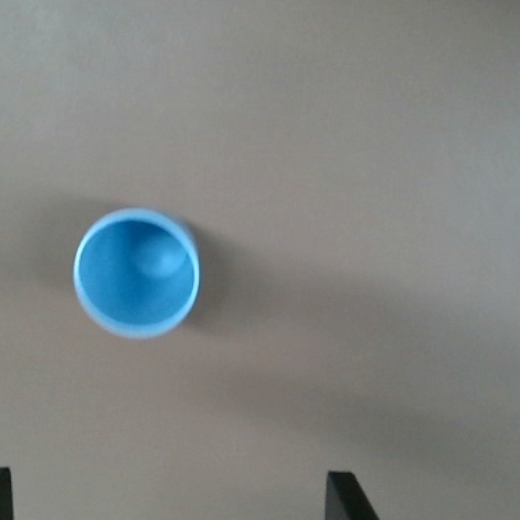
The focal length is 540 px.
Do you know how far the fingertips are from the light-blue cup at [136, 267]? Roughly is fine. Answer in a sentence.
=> The Euclidean distance from the gripper fingertips to the light-blue cup at [136, 267] is 29 cm.
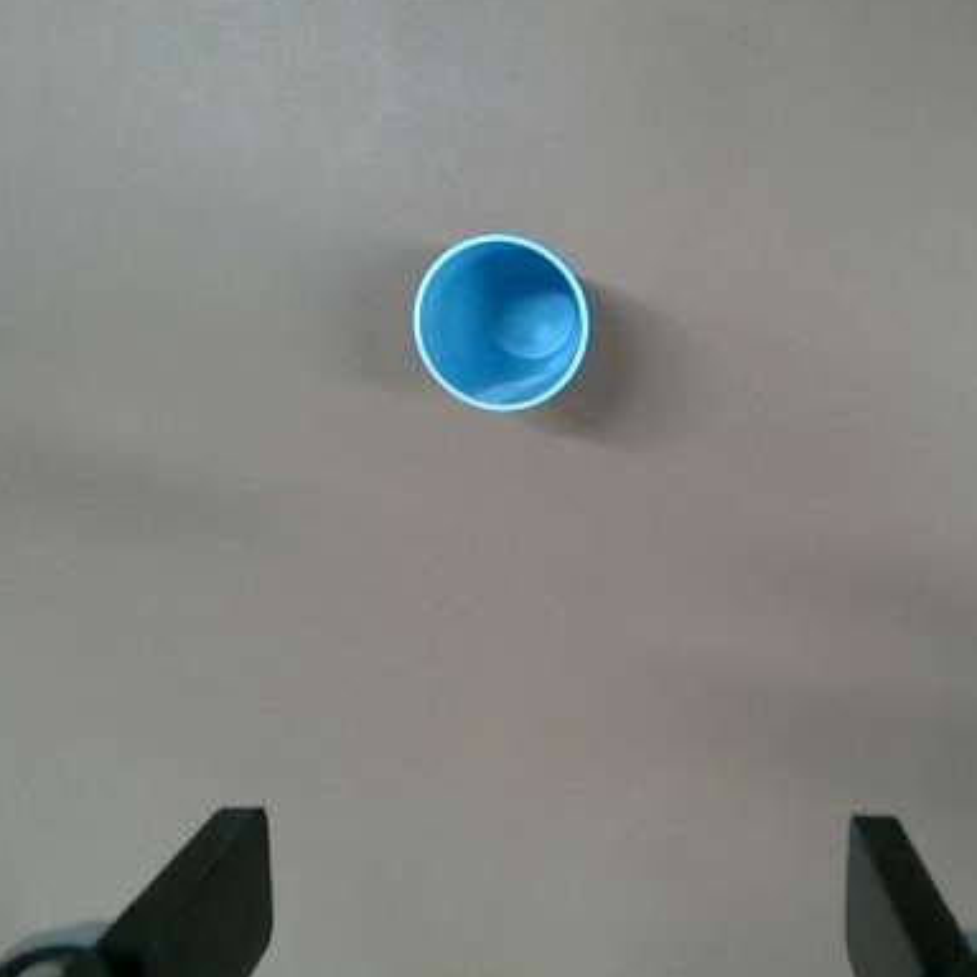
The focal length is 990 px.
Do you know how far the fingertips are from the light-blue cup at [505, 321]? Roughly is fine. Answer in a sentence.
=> The Euclidean distance from the gripper fingertips to the light-blue cup at [505, 321] is 41 cm.
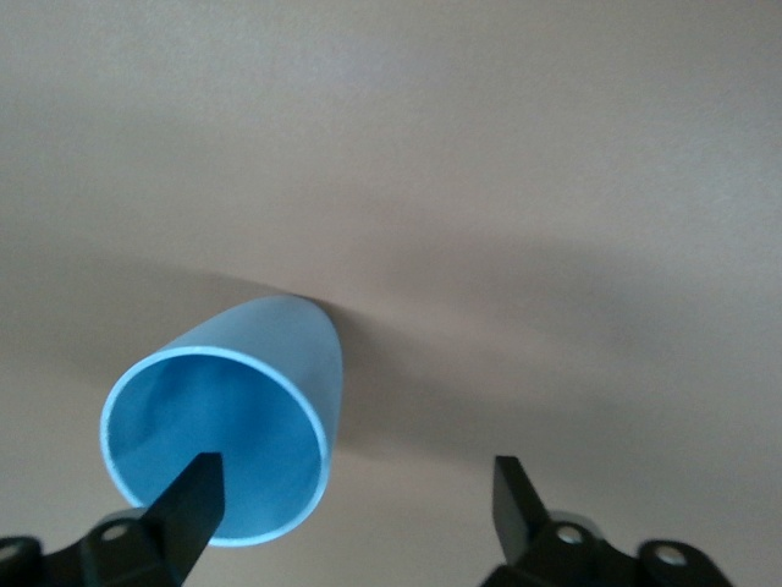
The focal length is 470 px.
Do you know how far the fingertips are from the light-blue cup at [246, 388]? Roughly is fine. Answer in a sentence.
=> The Euclidean distance from the gripper fingertips to the light-blue cup at [246, 388] is 11 cm.
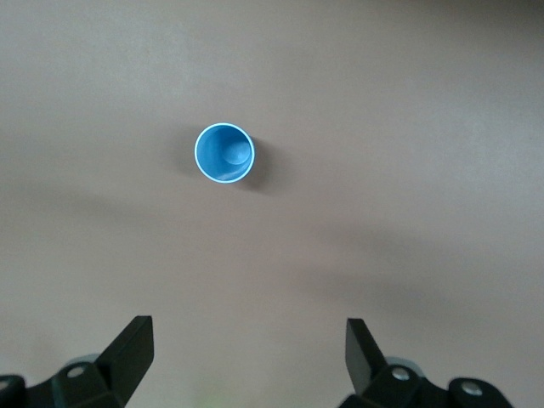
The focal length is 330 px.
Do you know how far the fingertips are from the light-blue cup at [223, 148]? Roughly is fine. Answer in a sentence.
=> The Euclidean distance from the gripper fingertips to the light-blue cup at [223, 148] is 40 cm.
